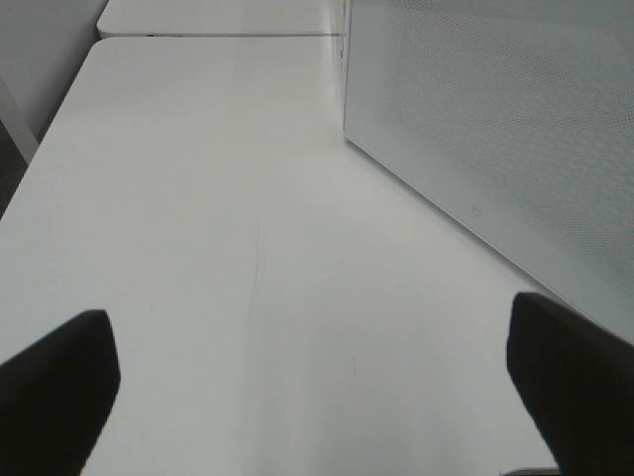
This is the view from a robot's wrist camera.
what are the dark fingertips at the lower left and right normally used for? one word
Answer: Gripping
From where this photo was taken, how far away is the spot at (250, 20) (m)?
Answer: about 0.735 meters
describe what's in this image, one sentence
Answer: A mostly bare white surface with a grey, finely textured panel at the upper right and two dark gripper fingertips at the lower left and right edges.
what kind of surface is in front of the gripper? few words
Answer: A plain white flat surface
